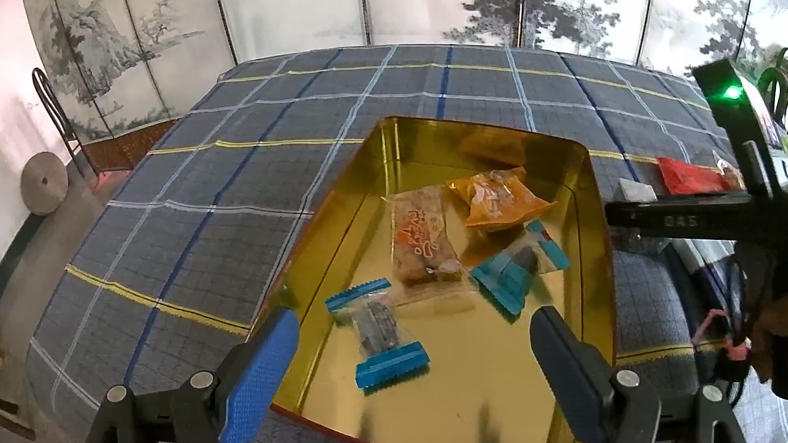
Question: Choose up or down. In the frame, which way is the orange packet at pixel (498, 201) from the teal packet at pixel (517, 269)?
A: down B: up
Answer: B

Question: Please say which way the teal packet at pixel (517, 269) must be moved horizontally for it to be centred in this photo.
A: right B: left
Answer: B

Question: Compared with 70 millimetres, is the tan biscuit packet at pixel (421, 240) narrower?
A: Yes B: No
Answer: A

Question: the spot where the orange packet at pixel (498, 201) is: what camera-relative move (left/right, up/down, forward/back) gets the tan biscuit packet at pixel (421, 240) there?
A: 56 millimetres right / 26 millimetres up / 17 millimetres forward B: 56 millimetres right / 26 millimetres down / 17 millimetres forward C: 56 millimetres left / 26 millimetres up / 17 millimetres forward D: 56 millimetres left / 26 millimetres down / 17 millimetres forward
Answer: A

